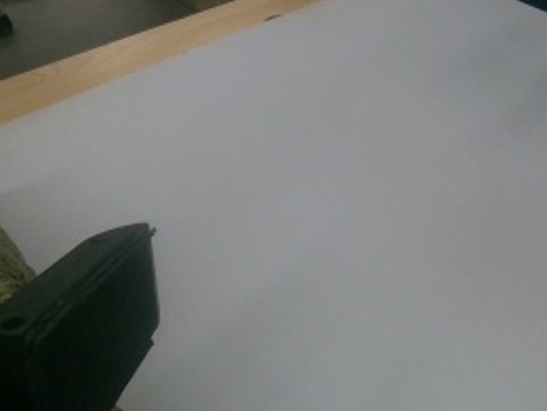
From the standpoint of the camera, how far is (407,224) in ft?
1.01

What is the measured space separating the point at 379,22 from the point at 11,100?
1.240 ft

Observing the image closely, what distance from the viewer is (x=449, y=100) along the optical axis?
407 millimetres

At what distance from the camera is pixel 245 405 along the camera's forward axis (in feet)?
0.75

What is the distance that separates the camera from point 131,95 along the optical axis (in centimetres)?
41.0

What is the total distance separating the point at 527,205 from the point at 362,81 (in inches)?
7.45

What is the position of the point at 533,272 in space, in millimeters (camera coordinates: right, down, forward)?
(167, 43, 278)

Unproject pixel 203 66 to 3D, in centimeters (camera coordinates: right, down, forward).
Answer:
(-6.5, -13.1, 44.2)

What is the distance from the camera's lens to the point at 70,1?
1.86 m

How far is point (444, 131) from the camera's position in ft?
1.23

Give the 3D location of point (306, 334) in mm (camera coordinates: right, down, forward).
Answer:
(19, 72, 254)

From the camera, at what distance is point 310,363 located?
243 mm

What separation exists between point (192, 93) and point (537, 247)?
303 millimetres

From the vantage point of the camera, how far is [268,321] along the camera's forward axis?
260mm

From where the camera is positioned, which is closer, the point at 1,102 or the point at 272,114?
the point at 272,114

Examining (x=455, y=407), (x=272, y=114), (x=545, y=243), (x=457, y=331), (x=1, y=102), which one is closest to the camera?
(x=455, y=407)

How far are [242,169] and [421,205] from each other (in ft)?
0.44

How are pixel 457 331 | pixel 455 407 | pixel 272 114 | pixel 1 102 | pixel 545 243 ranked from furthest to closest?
1. pixel 1 102
2. pixel 272 114
3. pixel 545 243
4. pixel 457 331
5. pixel 455 407

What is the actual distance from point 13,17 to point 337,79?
5.739 feet

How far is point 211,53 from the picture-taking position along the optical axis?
0.46 metres

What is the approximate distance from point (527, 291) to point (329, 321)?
0.414 feet

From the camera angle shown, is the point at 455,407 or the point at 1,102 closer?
the point at 455,407

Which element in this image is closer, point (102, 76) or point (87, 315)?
point (87, 315)
